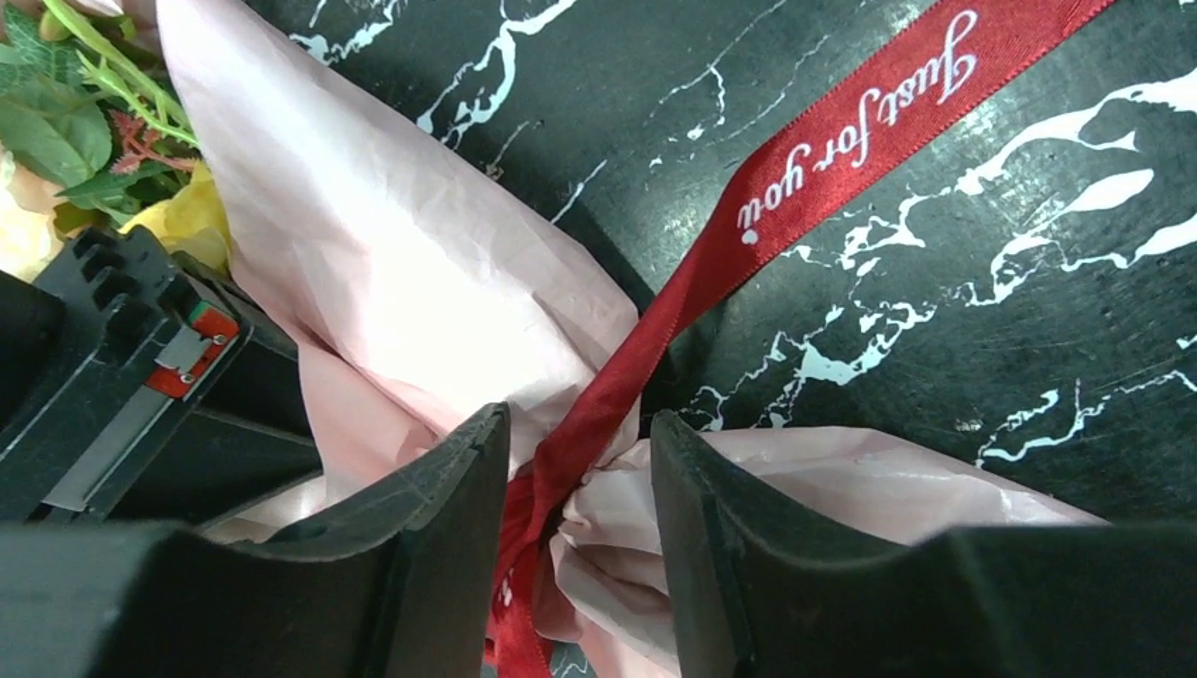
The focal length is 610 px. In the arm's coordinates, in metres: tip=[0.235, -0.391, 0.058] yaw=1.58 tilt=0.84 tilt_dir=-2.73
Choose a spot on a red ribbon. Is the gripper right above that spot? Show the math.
Red ribbon: at (974, 41)
Going straight down, the gripper lands at: (577, 417)
Error right in the picture ≈ 0.084 m
Error up in the picture ≈ 0.089 m
Picture right, in the arm's axes = (cos(yaw), sin(yaw)) = (cos(1.58), sin(1.58)) = (-0.009, 1.000)
Picture up, in the arm's axes = (-sin(yaw), cos(yaw)) = (-1.000, -0.009)
Move = error right × picture right + error up × picture up = 0.084 × (-0.009, 1.000) + 0.089 × (-1.000, -0.009) = (-0.090, 0.083) m
Target = tip + move = (0.235, -0.391) + (-0.090, 0.083) = (0.145, -0.308) m
Length of the move = √((-0.090)² + 0.083²) = 0.122 m
Lined up (within 0.02 m)? 0.122 ≥ 0.02, so no
